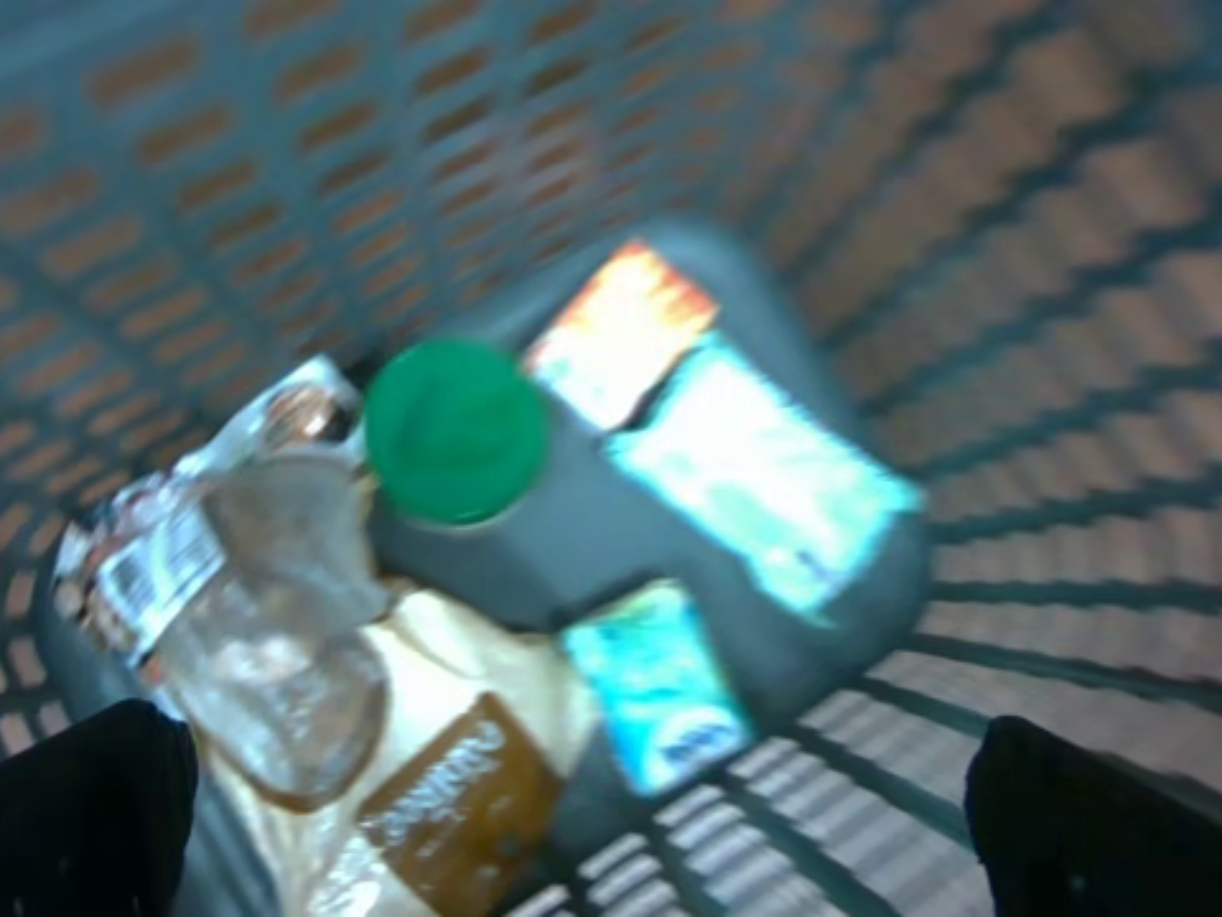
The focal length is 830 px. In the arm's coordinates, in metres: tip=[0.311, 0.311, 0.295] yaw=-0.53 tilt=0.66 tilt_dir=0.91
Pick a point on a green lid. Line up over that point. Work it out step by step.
Green lid: pixel (456, 434)
Spot straight below the gripper: (508, 666)
Gap right in the image ≈ -0.020 m
Gap up in the image ≈ 0.082 m
Image right, in the arm's axes = (cos(yaw), sin(yaw)) = (cos(-0.53), sin(-0.53)) = (0.863, -0.506)
Image up, in the arm's axes = (-sin(yaw), cos(yaw)) = (0.506, 0.863)
Move = gap right · image right + gap up · image up = -0.020 · (0.863, -0.506) + 0.082 · (0.506, 0.863) = (0.024, 0.081) m
Goal = tip + move = (0.311, 0.311) + (0.024, 0.081) = (0.335, 0.392) m
Distance to move = √(0.024² + 0.081²) = 0.084 m
Lined up before moving (within 0.02 m)? 0.084 ≥ 0.02, so no
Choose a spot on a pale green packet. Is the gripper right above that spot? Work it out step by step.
Pale green packet: pixel (637, 648)
Spot straight below the gripper: (508, 666)
Gap right in the image ≈ 0.053 m
Gap up in the image ≈ 0.007 m
Image right, in the arm's axes = (cos(yaw), sin(yaw)) = (cos(-0.53), sin(-0.53)) = (0.863, -0.506)
Image up, in the arm's axes = (-sin(yaw), cos(yaw)) = (0.506, 0.863)
Move = gap right · image right + gap up · image up = 0.053 · (0.863, -0.506) + 0.007 · (0.506, 0.863) = (0.049, -0.021) m
Goal = tip + move = (0.311, 0.311) + (0.049, -0.021) = (0.360, 0.290) m
Distance to move = √(0.049² + (-0.021)²) = 0.053 m
Lined up (within 0.02 m)? 0.053 ≥ 0.02, so no
